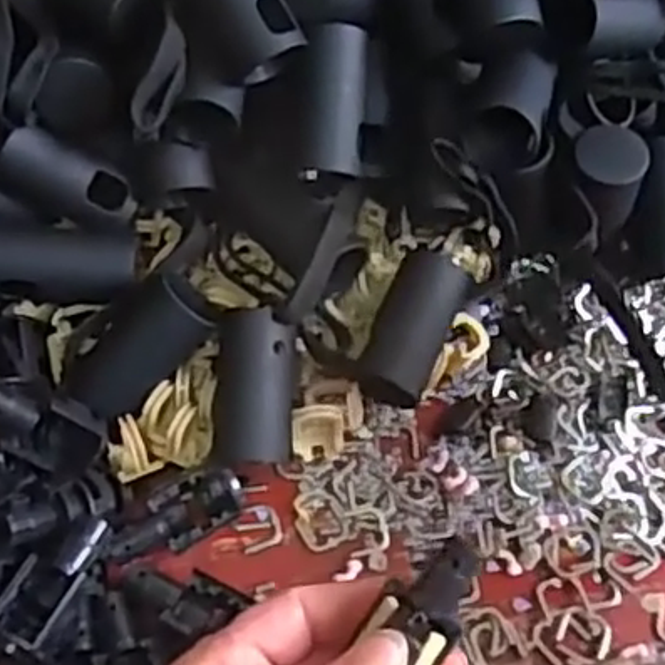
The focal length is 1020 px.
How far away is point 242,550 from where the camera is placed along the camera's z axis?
0.41 meters

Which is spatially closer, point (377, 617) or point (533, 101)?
point (377, 617)

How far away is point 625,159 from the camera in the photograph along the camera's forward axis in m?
0.42

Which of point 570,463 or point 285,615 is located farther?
point 570,463

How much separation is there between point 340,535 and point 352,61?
19.2 centimetres

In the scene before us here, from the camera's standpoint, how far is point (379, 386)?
0.42m

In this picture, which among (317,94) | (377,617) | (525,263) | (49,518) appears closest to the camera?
(377,617)

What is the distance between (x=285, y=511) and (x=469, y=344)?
0.11m

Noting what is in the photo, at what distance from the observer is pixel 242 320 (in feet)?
1.36

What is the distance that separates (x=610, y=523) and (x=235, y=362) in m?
0.17

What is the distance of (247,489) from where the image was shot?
1.365 feet

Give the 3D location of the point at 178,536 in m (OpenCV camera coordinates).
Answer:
(-0.060, 0.079, 0.399)

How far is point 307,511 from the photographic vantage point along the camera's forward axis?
41.5 centimetres

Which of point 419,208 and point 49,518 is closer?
point 49,518

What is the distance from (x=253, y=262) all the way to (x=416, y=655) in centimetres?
21.3

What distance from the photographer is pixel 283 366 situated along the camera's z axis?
411mm

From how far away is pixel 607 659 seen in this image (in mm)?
388

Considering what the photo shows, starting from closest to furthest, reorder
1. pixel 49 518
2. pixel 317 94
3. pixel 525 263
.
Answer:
pixel 49 518, pixel 317 94, pixel 525 263

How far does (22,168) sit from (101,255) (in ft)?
0.15

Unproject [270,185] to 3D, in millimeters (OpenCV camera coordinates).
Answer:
(-26, -62, 427)

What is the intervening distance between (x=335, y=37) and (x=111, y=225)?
123 millimetres

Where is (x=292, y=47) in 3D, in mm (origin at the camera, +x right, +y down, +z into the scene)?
(-16, -110, 392)

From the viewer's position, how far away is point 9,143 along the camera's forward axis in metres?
0.41
